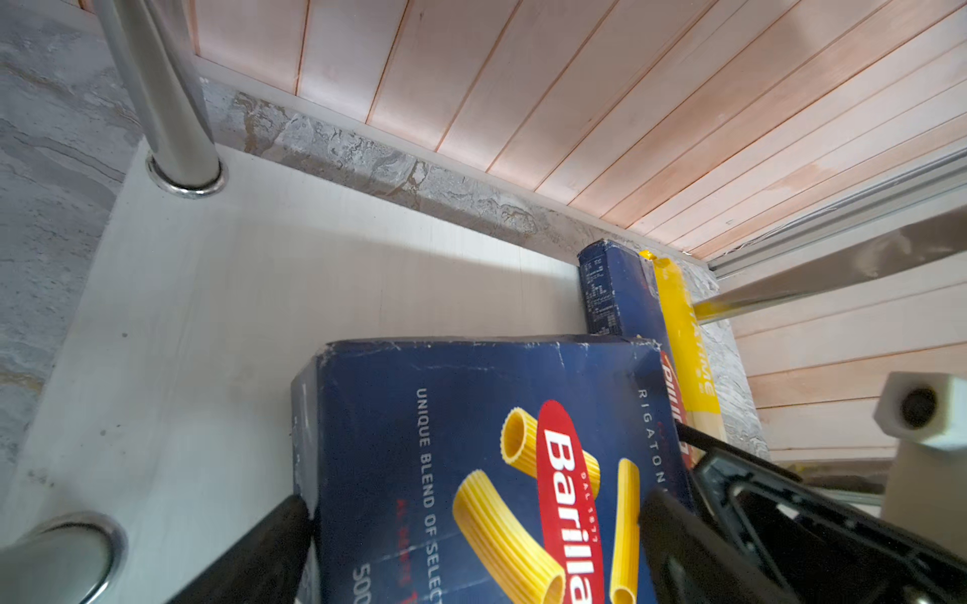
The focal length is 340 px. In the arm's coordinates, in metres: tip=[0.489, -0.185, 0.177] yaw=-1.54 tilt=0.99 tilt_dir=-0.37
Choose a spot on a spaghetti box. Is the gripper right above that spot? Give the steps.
Spaghetti box: pixel (481, 460)
Spot straight below the gripper: (434, 501)
Gap right in the picture: about 0.019 m
Gap up in the picture: about 0.011 m
Picture right, in the arm's axes = (cos(yaw), sin(yaw)) = (cos(-1.54), sin(-1.54)) = (0.031, -1.000)
Picture up, in the arm's axes = (-sin(yaw), cos(yaw)) = (1.000, 0.031)
Move = gap right * picture right + gap up * picture up = 0.019 * (0.031, -1.000) + 0.011 * (1.000, 0.031) = (0.012, -0.019) m
Target = tip + move = (0.489, -0.185) + (0.012, -0.019) = (0.501, -0.204) m
Length of the move = sqrt(0.012^2 + (-0.019)^2) = 0.022 m
Lined up (within 0.02 m)? 0.022 >= 0.02, so no
